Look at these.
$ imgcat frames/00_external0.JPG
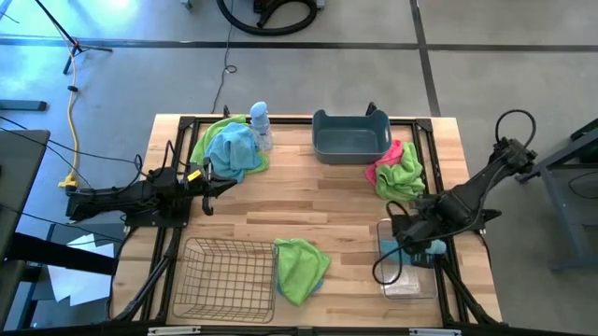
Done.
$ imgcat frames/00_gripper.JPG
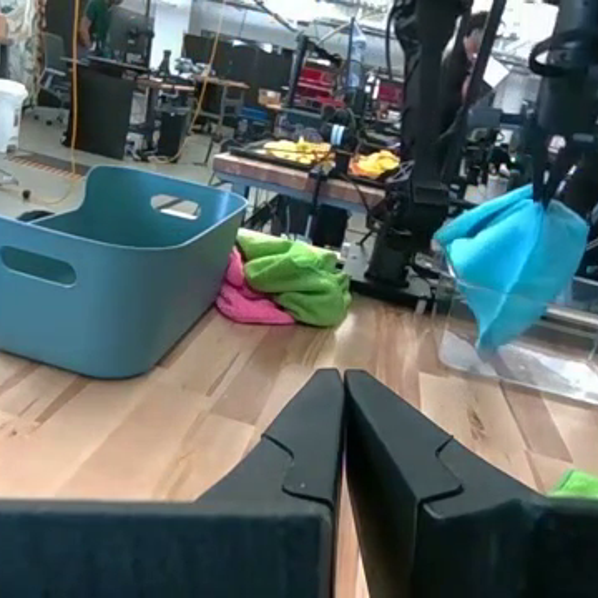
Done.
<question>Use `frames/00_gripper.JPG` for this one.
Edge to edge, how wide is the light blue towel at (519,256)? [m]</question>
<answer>about 0.137 m</answer>
